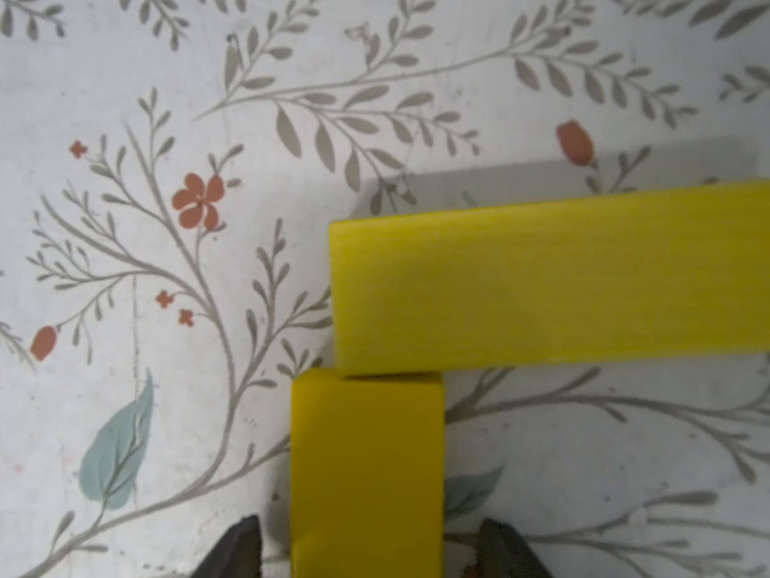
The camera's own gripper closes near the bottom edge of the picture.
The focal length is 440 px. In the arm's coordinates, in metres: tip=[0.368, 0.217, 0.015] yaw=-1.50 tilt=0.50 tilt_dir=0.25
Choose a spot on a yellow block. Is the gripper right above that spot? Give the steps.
Yellow block: pixel (366, 457)
Going straight down, the gripper lands at: (377, 548)
Error right in the image ≈ -0.001 m
Error up in the image ≈ 0.022 m
Image right, in the arm's axes = (cos(yaw), sin(yaw)) = (cos(-1.50), sin(-1.50)) = (0.071, -0.997)
Image up, in the arm's axes = (-sin(yaw), cos(yaw)) = (0.997, 0.071)
Move = error right × image right + error up × image up = -0.001 × (0.071, -0.997) + 0.022 × (0.997, 0.071) = (0.022, 0.003) m
Target = tip + move = (0.368, 0.217) + (0.022, 0.003) = (0.390, 0.220) m
Distance to move = √(0.022² + 0.003²) = 0.022 m
Lined up (within 0.02 m)? 0.022 ≥ 0.02, so no
